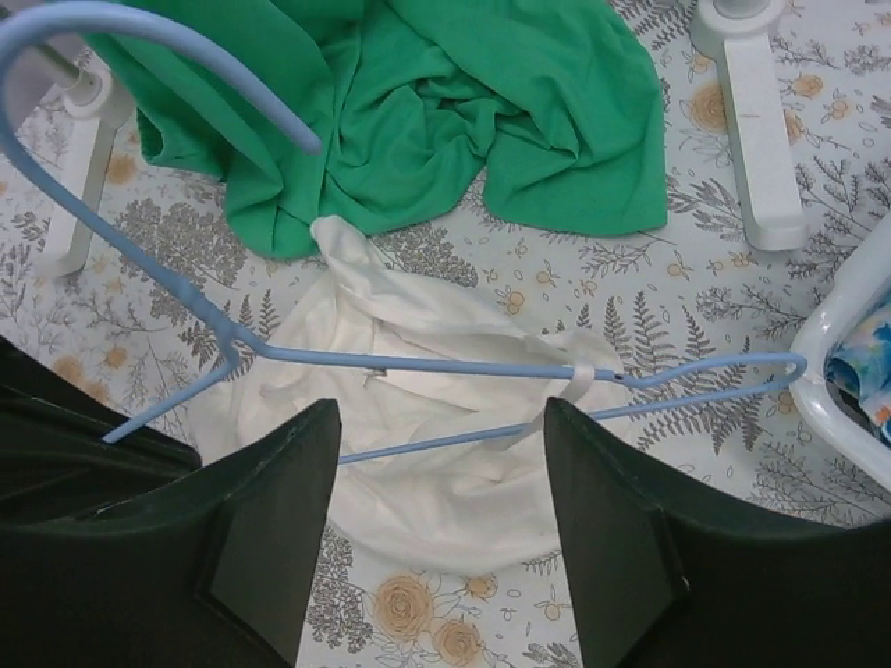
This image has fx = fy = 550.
Please report the distance between the fingertips and the green garment at x=425, y=93. Round it.
About 33 centimeters.

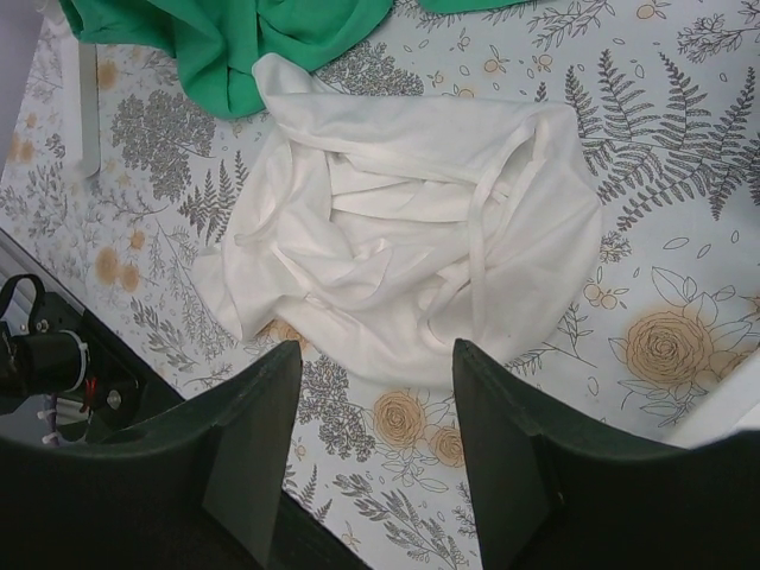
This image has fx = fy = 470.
Please report the distance between the fingertips and the green garment at x=215, y=38. Round it.
About 32 centimeters.

